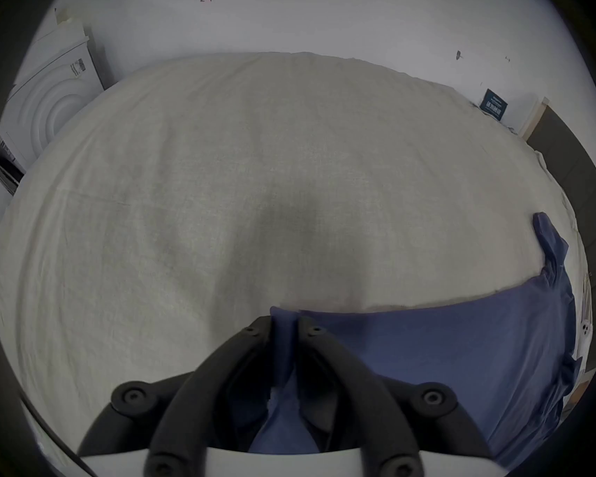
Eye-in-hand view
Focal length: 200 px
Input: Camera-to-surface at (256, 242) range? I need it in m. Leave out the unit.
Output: 0.131
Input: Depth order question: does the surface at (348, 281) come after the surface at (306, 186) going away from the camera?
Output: No.
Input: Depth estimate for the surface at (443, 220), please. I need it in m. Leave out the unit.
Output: 0.154
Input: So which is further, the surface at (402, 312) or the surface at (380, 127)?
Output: surface at (380, 127)
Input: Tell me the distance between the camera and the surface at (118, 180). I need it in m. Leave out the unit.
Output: 0.148
